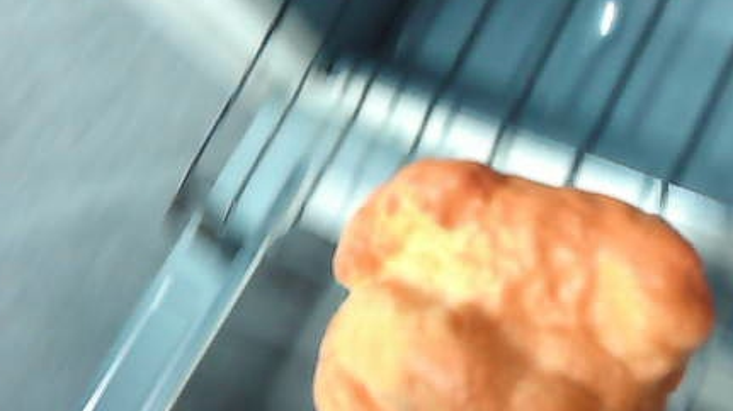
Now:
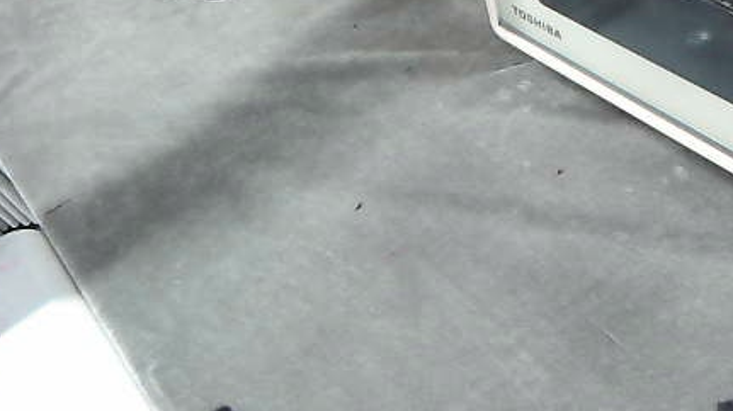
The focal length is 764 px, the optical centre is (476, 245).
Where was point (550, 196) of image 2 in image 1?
hidden
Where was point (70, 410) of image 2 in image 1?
out of view
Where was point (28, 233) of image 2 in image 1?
out of view
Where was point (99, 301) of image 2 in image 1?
out of view
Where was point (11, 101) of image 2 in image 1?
out of view
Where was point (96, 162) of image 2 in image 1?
out of view
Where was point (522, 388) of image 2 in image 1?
out of view
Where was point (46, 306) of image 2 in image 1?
out of view
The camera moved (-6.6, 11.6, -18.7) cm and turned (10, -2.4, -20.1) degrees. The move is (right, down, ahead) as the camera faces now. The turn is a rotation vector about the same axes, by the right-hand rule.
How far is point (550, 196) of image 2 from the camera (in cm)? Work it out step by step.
In image 1: hidden, so can't triangulate
Estimated depth ≈ 44.3 cm
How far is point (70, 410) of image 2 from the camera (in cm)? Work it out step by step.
In image 1: out of view, so can't triangulate
Estimated depth ≈ 42.0 cm
